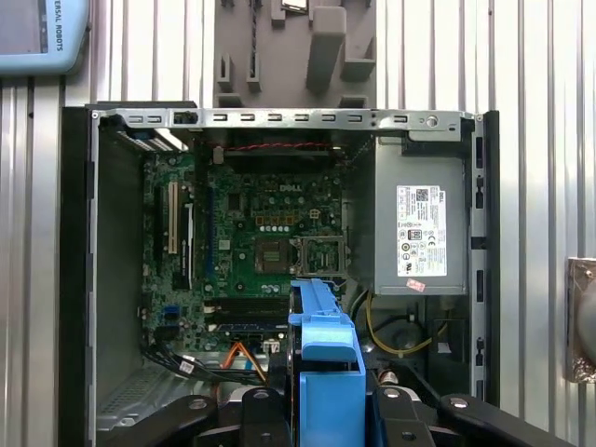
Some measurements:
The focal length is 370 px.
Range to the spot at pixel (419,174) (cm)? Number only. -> 31.8
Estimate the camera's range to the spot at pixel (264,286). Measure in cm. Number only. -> 45.2
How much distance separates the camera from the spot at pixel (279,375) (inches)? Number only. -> 5.2
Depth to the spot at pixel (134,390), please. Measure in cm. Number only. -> 38.0
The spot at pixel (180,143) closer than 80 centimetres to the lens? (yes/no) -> yes
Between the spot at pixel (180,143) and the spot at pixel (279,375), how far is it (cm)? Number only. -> 34.8
